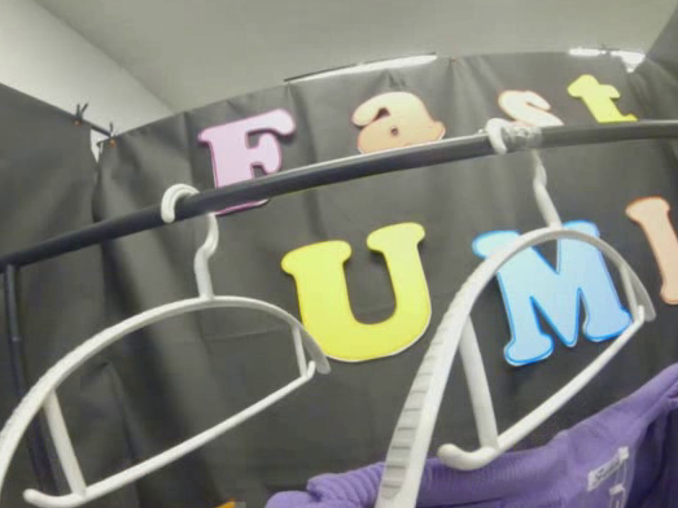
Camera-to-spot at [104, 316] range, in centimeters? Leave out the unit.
101.7
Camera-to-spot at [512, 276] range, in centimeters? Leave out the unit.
82.8
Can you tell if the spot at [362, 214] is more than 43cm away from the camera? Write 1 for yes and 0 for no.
1
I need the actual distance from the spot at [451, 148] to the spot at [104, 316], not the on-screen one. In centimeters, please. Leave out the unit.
107.8
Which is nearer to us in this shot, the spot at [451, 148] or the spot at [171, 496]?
spot at [451, 148]
